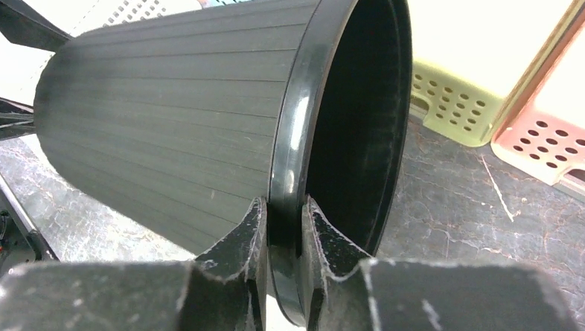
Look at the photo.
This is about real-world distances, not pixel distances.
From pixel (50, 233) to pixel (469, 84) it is 55.2 cm.
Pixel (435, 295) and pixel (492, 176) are 33.5 cm apart.
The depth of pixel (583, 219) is 28.2 cm.
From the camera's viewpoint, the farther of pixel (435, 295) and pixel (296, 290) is pixel (296, 290).
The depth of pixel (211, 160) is 15.8 cm.
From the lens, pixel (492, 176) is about 31.4 cm away.
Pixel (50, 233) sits 45.2 cm from the camera.
